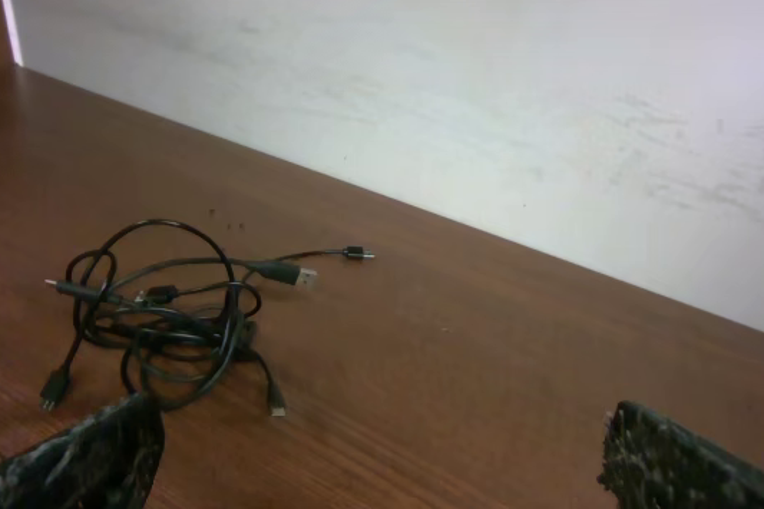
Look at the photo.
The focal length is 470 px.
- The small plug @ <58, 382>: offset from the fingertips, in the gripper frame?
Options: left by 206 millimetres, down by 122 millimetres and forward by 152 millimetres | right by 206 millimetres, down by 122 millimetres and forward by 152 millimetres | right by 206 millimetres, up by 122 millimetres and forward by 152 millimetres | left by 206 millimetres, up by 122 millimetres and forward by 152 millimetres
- left by 206 millimetres, down by 122 millimetres and forward by 152 millimetres
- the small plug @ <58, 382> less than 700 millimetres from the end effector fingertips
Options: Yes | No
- Yes
